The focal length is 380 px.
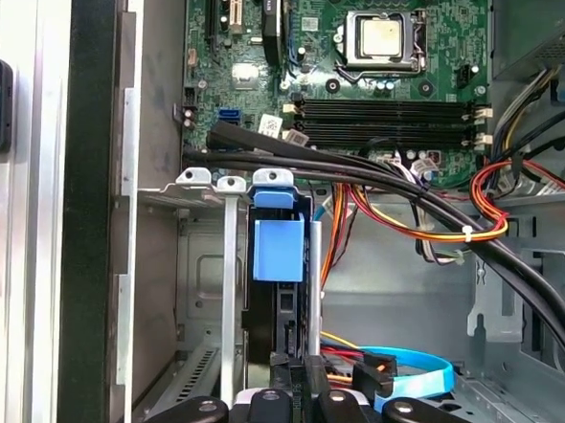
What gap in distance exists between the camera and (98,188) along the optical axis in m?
0.145

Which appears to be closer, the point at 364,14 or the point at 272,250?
the point at 272,250

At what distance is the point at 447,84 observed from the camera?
1.009ft

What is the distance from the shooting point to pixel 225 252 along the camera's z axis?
164 millimetres

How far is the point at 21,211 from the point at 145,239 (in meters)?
0.164

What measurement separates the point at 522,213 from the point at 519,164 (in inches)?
1.35

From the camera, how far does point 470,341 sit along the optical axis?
313 mm

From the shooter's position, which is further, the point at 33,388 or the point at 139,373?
the point at 33,388

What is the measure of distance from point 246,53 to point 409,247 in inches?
8.18

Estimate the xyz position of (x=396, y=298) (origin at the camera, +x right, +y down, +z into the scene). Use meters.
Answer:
(0.095, 0.072, 0.313)

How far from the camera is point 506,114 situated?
0.304m

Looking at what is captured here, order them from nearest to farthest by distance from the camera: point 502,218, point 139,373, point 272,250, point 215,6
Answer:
1. point 272,250
2. point 139,373
3. point 502,218
4. point 215,6

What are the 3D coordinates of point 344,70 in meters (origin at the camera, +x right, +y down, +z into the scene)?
(0.049, -0.113, 0.306)

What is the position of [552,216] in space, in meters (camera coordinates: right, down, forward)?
(0.164, 0.003, 0.232)

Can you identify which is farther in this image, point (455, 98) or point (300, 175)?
point (455, 98)

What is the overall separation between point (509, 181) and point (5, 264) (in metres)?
0.423

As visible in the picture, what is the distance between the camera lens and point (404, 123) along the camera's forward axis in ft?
0.992

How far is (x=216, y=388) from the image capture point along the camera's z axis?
22.3 cm

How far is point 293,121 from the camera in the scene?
0.973 feet

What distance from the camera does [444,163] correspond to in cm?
30.4

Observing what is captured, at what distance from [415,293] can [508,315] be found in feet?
0.237

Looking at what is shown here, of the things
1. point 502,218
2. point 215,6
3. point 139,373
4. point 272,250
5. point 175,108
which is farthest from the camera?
point 215,6

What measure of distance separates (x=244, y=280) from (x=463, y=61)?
0.867 ft
